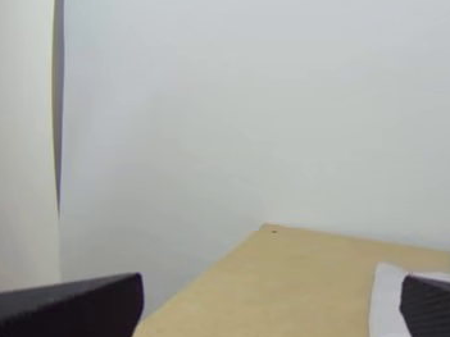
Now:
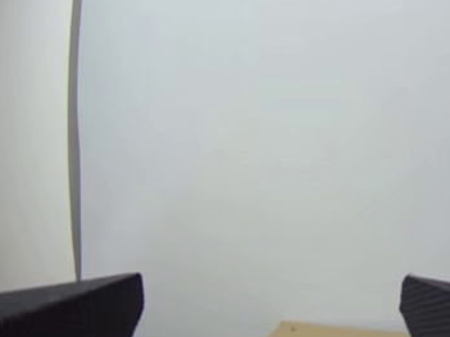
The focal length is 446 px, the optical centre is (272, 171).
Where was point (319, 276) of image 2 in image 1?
[304, 177]
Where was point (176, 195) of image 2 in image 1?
[160, 91]
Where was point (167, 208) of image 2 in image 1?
[150, 104]
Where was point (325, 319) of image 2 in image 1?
[308, 223]
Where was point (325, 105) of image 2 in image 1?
[318, 2]
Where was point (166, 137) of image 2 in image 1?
[153, 32]
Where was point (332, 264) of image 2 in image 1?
[318, 165]
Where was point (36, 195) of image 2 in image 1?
[18, 97]
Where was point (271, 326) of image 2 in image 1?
[252, 229]
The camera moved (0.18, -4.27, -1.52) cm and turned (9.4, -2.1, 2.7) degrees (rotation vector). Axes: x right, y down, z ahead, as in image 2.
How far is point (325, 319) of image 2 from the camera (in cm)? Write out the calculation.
In image 1: (308, 223)
Lens distortion: too large to triangulate
Estimated depth ≈ 59.8 cm
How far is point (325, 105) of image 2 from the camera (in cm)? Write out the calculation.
In image 1: (318, 2)
Lens distortion: too large to triangulate
Estimated depth ≈ 58.1 cm
